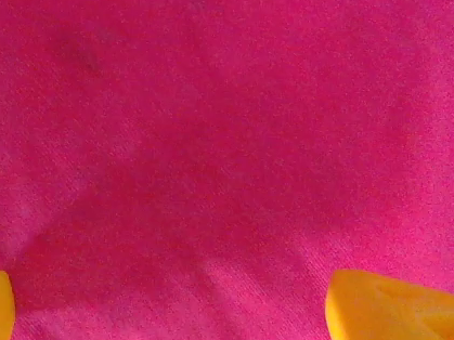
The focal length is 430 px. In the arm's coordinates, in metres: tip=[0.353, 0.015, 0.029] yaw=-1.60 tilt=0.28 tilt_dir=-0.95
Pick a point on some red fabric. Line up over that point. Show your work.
Red fabric: at (168, 97)
Spot straight below the gripper: (163, 277)
Error right in the picture ≈ 0.002 m
Error up in the picture ≈ 0.042 m
Picture right, in the arm's axes = (cos(yaw), sin(yaw)) = (cos(-1.60), sin(-1.60)) = (-0.029, -1.000)
Picture up, in the arm's axes = (-sin(yaw), cos(yaw)) = (1.000, -0.029)
Move = error right * picture right + error up * picture up = 0.002 * (-0.029, -1.000) + 0.042 * (1.000, -0.029) = (0.042, -0.003) m
New position = tip + move = (0.353, 0.015) + (0.042, -0.003) = (0.395, 0.012) m
Length of the move = sqrt(0.042^2 + (-0.003)^2) = 0.042 m
Lined up to begin with (within 0.02 m)? 0.042 >= 0.02, so no
